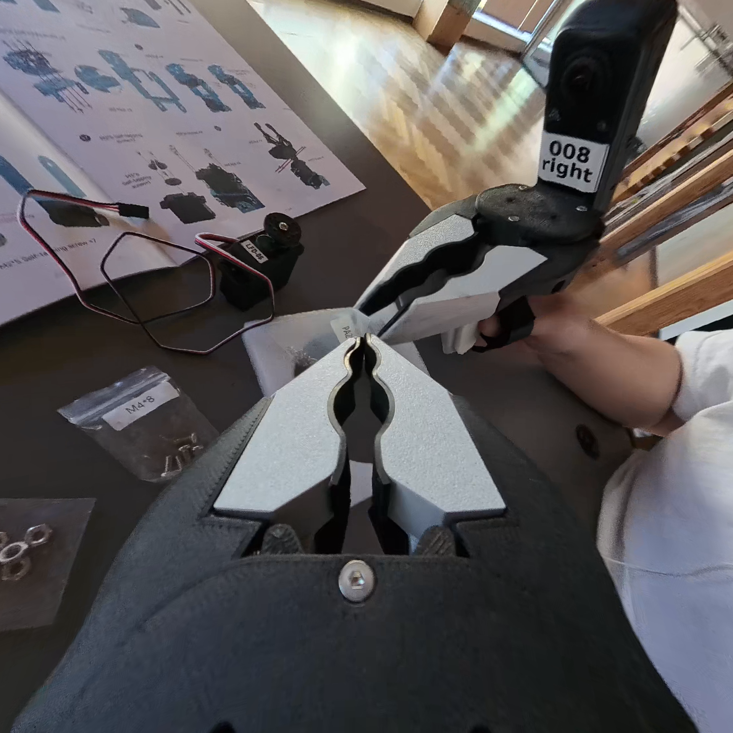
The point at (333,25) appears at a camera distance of 3143 millimetres.
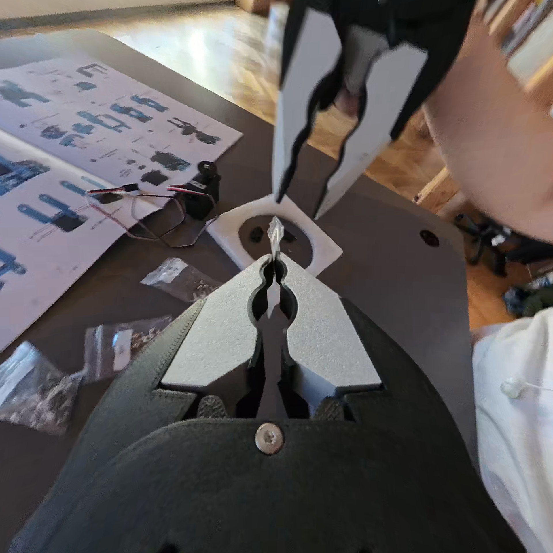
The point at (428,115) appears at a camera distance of 233 millimetres.
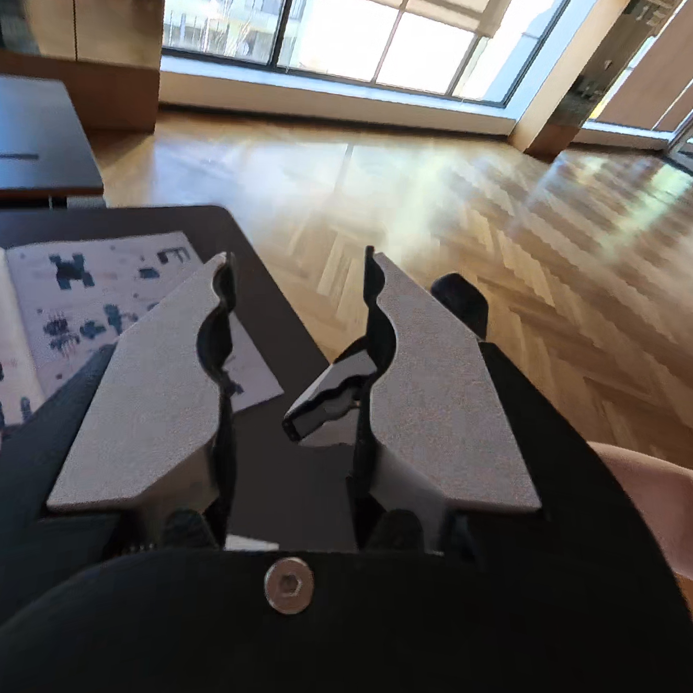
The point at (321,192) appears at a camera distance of 2966 millimetres.
